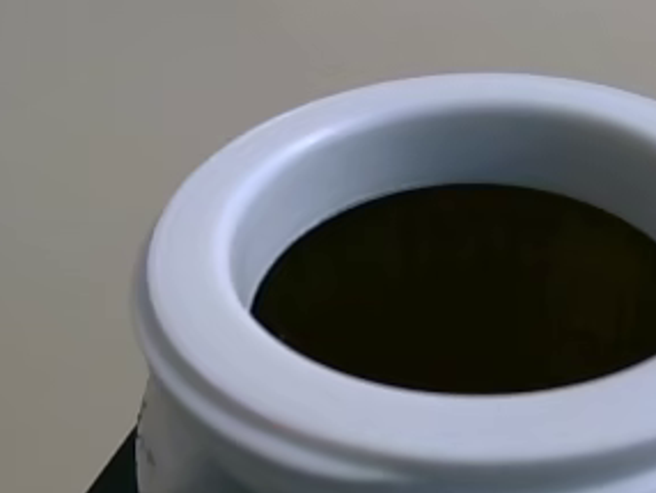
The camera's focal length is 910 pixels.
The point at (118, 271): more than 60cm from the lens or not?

no

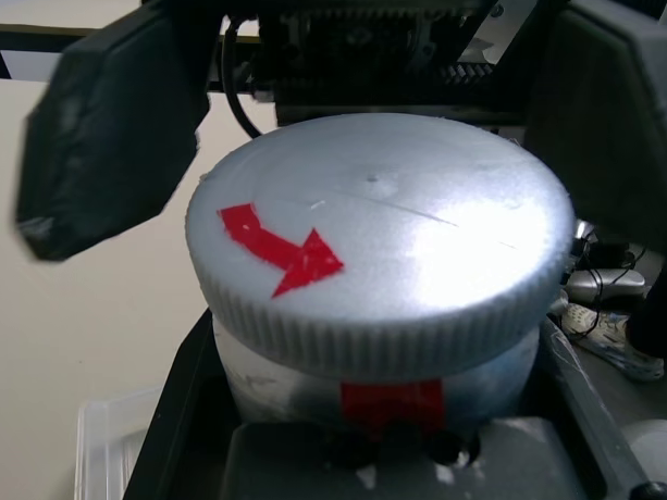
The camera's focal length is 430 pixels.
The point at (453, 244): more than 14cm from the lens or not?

no

